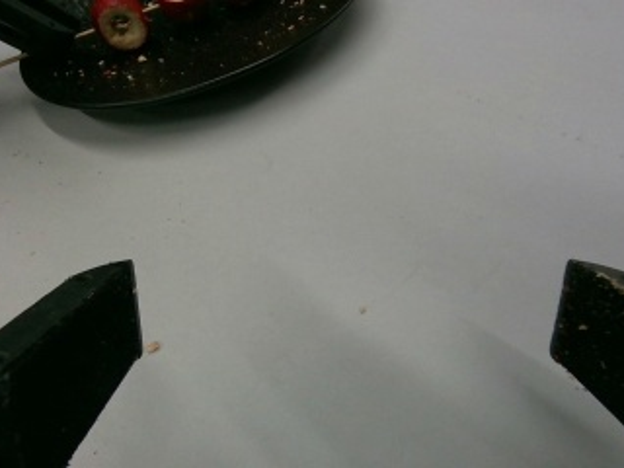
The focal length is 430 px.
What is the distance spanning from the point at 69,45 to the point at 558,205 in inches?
10.58

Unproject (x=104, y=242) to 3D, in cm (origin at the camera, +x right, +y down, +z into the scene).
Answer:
(-8.4, 0.4, 17.0)

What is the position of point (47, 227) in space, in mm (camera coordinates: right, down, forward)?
(-115, -3, 182)

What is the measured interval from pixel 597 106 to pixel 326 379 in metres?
0.145

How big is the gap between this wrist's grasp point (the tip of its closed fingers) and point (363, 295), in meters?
0.027

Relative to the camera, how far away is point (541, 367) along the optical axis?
11.2cm

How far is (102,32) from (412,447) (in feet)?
0.823

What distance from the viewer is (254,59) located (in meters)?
0.191

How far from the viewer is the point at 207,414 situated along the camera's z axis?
0.396ft

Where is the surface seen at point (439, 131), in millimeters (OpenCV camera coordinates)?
(51, -41, 171)

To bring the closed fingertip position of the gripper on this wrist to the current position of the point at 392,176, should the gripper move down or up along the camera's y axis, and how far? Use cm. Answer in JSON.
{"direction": "up", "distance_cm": 2.8}

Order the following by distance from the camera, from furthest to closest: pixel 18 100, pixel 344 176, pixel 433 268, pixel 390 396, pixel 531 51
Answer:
pixel 18 100 → pixel 531 51 → pixel 344 176 → pixel 433 268 → pixel 390 396

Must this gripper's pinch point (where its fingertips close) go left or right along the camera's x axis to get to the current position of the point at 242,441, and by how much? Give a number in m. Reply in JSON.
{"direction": "left", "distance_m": 0.026}

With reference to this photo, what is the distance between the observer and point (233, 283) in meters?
0.146

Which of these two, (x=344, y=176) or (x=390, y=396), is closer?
(x=390, y=396)

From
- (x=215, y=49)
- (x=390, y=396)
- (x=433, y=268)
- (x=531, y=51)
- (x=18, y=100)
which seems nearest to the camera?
(x=390, y=396)

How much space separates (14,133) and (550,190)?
269mm

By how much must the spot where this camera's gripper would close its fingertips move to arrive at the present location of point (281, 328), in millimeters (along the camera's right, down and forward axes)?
(-17, 23, 20)

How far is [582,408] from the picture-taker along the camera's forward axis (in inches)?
4.10

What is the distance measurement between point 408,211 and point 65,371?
116 mm

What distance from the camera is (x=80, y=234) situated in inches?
6.90

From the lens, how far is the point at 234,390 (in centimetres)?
12.3

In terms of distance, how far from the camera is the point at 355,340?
12.6 centimetres

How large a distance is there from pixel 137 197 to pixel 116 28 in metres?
0.114

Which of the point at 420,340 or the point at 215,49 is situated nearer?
the point at 420,340

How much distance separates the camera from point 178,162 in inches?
7.52
